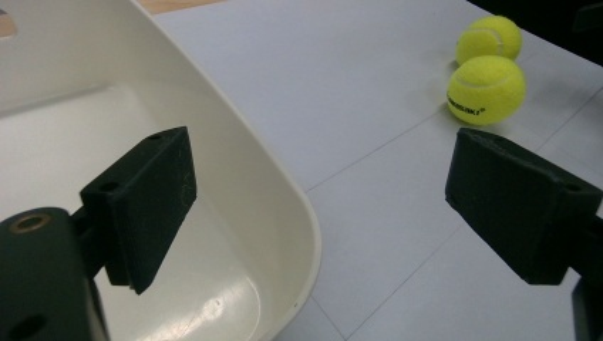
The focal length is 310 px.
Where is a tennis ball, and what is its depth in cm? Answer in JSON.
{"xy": [487, 84], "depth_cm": 27.5}
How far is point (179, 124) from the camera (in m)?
0.215
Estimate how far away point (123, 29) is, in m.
0.222
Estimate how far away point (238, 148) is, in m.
0.155
